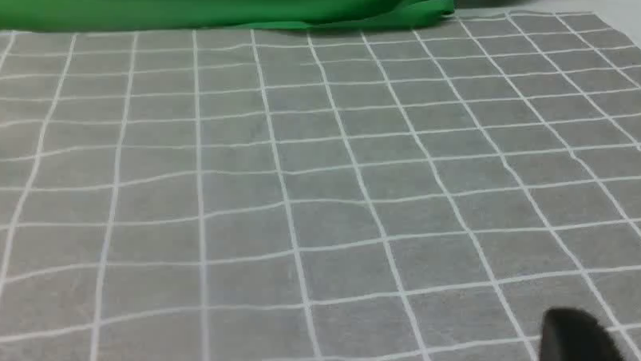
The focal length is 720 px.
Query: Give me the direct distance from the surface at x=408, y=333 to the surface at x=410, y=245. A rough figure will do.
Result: approx. 61 mm
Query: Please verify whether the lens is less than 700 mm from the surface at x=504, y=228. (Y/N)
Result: Y
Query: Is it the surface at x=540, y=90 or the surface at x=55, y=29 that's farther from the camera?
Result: the surface at x=55, y=29
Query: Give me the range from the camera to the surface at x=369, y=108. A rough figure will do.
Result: approx. 480 mm
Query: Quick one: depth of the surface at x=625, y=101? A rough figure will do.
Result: approx. 486 mm
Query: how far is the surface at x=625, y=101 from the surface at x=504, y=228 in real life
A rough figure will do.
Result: approx. 185 mm
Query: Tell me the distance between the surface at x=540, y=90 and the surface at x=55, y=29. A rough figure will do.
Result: approx. 388 mm
